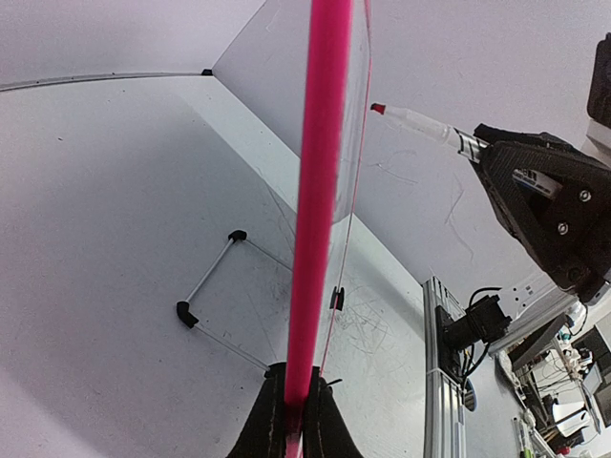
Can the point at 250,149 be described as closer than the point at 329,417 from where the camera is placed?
No

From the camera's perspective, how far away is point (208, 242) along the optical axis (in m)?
0.354

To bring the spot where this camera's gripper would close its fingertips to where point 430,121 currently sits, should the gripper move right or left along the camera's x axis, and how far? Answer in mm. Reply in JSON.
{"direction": "right", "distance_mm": 53}

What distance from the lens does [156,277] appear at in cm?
27.6

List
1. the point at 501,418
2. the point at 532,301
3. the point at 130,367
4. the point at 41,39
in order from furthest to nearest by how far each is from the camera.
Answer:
the point at 501,418
the point at 532,301
the point at 41,39
the point at 130,367

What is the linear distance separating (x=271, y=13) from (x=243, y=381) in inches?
28.10

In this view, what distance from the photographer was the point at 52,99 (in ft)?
0.984

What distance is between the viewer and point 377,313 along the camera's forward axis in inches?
20.00

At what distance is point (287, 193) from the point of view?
56.3 cm

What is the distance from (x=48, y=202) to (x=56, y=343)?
5.12 inches

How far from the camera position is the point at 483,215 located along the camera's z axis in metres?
0.659

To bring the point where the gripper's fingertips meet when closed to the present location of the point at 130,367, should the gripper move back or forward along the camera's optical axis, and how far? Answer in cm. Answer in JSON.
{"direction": "forward", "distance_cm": 11.2}

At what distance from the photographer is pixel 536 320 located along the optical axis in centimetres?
70.0

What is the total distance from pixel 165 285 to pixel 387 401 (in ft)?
1.039

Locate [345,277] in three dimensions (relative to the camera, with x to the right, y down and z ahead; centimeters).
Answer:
(7.7, 8.7, 51.4)

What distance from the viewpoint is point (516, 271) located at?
26.57 inches

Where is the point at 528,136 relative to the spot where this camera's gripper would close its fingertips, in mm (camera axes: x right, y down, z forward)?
(116, -95, 38)

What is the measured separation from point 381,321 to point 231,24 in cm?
66.2

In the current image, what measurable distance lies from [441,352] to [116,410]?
551 millimetres

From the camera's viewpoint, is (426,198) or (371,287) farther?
(426,198)

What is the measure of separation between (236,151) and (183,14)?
10.66 inches

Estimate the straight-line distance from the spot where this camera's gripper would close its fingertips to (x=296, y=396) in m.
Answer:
0.020

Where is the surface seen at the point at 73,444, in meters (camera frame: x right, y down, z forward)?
(-0.143, 0.141, 0.139)

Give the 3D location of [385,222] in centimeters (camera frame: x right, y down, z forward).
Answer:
(20.4, -0.1, 73.5)

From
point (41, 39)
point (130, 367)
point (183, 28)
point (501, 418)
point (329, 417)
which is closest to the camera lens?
point (329, 417)

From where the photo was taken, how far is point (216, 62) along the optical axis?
0.694 meters
